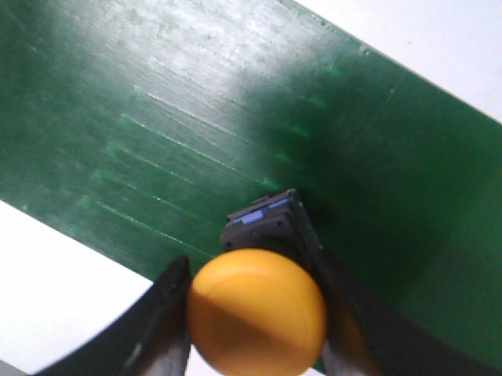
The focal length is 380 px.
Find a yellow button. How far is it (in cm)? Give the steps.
Location: (256, 309)
Edge pixels: (187, 312), (325, 312)
Size in pixels = 325 - 187 = 138 px
Physical size ≈ 3.4 cm
Depth = focal length · physical size / size in pixels = 380 · 3.4 / 138 = 9.4 cm
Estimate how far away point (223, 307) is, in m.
0.10
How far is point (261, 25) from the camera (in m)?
0.17
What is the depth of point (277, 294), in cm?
9.4
